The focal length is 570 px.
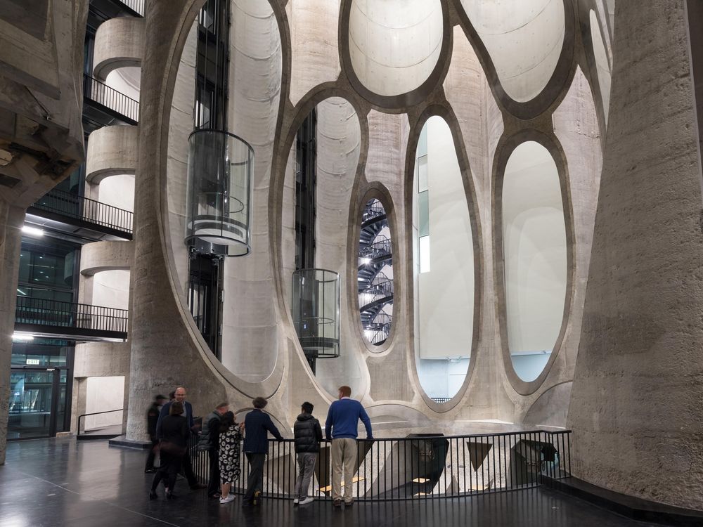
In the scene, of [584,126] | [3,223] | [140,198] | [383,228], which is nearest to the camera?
[3,223]

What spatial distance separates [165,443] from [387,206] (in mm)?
18332

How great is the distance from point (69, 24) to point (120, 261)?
1304 cm

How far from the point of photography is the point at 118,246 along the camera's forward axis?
66.9ft

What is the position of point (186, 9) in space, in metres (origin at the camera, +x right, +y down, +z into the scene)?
(-4.63, -7.14, 16.03)

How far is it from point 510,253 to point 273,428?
16766 millimetres

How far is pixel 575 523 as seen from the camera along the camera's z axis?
22.3ft

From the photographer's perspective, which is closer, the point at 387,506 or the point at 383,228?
the point at 387,506

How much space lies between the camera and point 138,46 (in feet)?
69.3

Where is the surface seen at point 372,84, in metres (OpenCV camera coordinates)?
(0.84, -7.02, 22.38)

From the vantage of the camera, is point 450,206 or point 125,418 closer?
point 125,418

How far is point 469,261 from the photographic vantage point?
27.8 m

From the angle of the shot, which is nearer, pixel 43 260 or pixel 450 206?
pixel 43 260

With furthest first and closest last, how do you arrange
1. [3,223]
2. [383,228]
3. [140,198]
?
[383,228], [140,198], [3,223]

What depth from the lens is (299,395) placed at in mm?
19094

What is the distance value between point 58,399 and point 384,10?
1981 cm

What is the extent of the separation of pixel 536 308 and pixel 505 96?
26.8 feet

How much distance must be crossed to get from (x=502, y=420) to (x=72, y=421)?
15846 mm

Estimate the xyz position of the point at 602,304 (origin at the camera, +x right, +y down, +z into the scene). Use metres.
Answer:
(3.56, 0.58, 8.08)

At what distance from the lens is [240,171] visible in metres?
14.7

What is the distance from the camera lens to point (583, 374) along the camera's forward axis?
334 inches

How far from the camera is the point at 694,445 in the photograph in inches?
258

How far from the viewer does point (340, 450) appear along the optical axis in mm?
8047
